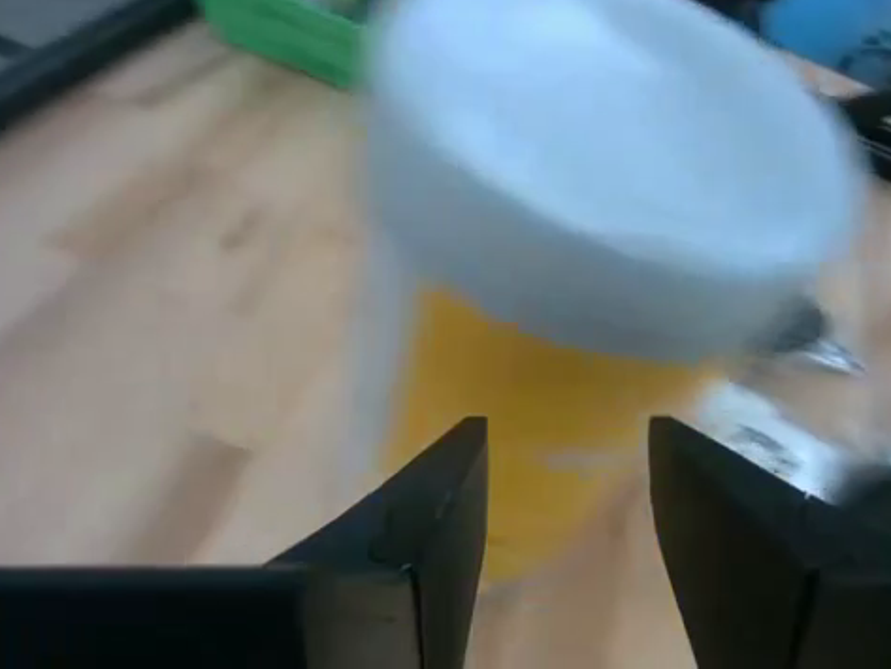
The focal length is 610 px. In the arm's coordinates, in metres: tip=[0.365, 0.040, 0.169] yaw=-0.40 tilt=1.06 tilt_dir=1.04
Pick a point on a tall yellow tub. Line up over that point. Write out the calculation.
Tall yellow tub: pixel (594, 200)
Spot straight below the gripper: (443, 661)
Offset right in the image ≈ -0.007 m (as if seen from straight overhead; perspective puts the point's pixel right of the landing spot)
Offset up in the image ≈ 0.022 m
Image right, in the arm's axes = (cos(yaw), sin(yaw)) = (cos(-0.40), sin(-0.40)) = (0.921, -0.389)
Image up, in the arm's axes = (-sin(yaw), cos(yaw)) = (0.389, 0.921)
Move = offset right · image right + offset up · image up = -0.007 · (0.921, -0.389) + 0.022 · (0.389, 0.921) = (0.002, 0.023) m
Goal = tip + move = (0.365, 0.040) + (0.002, 0.023) = (0.367, 0.063) m
Distance to move = √(0.002² + 0.023²) = 0.023 m
Lined up already (within 0.02 m)? 0.023 ≥ 0.02, so no
